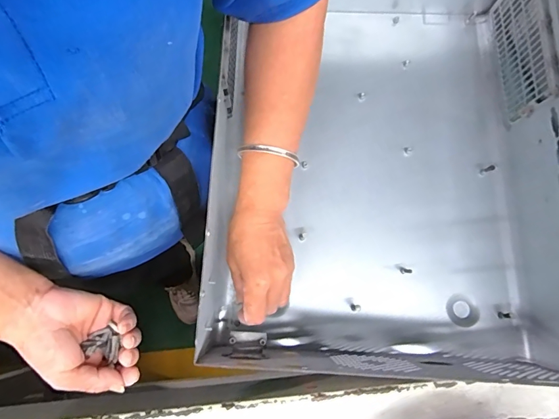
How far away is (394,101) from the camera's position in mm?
473

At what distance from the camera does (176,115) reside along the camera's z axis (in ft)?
0.814

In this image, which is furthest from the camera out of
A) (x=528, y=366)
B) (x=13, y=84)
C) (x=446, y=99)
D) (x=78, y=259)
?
(x=446, y=99)

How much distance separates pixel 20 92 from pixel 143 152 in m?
0.088

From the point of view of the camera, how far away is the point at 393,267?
435mm

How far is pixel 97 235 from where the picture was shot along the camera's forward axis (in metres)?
0.331

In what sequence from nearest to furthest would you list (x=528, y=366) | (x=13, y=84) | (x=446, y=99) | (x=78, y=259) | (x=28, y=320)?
(x=13, y=84), (x=28, y=320), (x=78, y=259), (x=528, y=366), (x=446, y=99)

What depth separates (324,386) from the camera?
412mm

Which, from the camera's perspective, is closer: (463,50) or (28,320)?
(28,320)

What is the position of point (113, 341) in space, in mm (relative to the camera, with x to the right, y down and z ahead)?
(-155, 122, 355)

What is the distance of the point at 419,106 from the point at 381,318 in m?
0.254

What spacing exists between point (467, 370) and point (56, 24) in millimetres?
453

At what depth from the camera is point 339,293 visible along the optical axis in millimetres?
429

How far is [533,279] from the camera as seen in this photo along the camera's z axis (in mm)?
411

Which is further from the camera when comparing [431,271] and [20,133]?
[431,271]

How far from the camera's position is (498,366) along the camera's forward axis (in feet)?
1.356

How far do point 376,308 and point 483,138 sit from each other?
237 mm

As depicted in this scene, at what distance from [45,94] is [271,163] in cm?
20.6

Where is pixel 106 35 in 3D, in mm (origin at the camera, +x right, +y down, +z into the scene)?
(-78, -79, 163)

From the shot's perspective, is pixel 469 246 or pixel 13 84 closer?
pixel 13 84

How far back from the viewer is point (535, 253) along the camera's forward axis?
0.409 m

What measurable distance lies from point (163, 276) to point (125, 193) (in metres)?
0.591

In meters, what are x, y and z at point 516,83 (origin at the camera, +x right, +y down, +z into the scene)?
(0.265, -0.144, 0.439)
